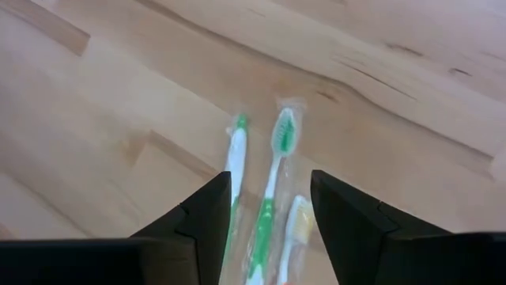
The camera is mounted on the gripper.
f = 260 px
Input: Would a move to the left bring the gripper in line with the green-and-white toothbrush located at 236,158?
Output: Yes
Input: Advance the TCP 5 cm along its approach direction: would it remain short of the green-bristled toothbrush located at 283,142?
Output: Yes
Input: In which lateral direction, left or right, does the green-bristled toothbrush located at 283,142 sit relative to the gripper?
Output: Right
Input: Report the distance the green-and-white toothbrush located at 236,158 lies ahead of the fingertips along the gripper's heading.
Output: About 3.3 in
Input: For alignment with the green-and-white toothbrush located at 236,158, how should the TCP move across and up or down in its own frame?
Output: Left by 0.9 in; down by 1.0 in
